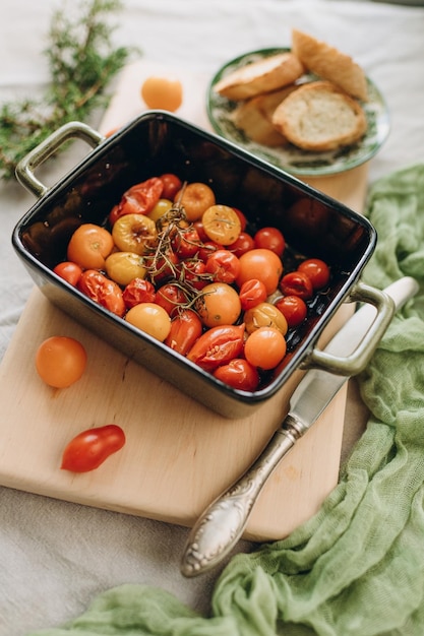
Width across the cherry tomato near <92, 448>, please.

2.2cm

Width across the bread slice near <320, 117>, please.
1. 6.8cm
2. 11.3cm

1

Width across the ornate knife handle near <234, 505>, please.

2.1cm

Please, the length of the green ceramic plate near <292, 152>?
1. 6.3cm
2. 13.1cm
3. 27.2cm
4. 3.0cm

2

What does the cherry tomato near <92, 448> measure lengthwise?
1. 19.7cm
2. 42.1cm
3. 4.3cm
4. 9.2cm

3

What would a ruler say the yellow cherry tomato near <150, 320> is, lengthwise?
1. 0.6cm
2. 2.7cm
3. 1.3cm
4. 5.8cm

2

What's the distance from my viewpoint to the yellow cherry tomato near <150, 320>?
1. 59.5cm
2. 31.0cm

1

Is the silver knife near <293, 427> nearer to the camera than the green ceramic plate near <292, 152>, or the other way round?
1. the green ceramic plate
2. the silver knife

2

